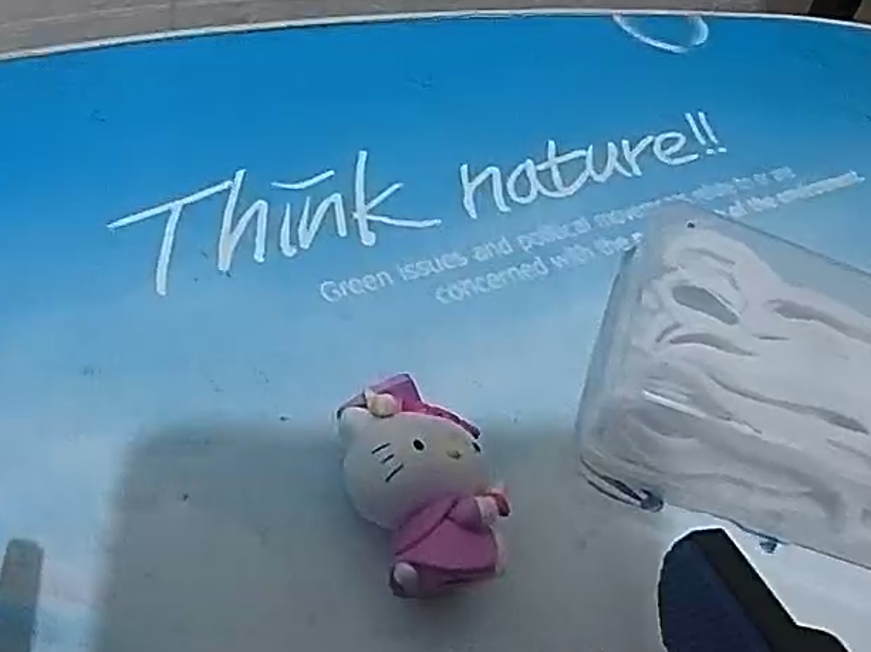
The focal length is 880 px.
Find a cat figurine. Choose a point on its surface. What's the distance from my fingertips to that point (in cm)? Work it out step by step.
Where the fingertips would meet: at (323, 522), depth ≈ 13.1 cm
Cat figurine: at (417, 475), depth ≈ 12.7 cm
Ahead = object depth - fingertip depth = 12.7 - 13.1 = -0.4 cm
Right of the fingertips ≈ 1.4 cm
Down from the fingertips ≈ -0.8 cm
Straight-line distance = sqrt(ahead^2 + right^2 + down^2) = sqrt((-0.4)^2 + 1.4^2 + (-0.8)^2) = 1.7 cm
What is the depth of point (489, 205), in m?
0.194
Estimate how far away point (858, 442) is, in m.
0.134
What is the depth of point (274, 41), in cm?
23.3
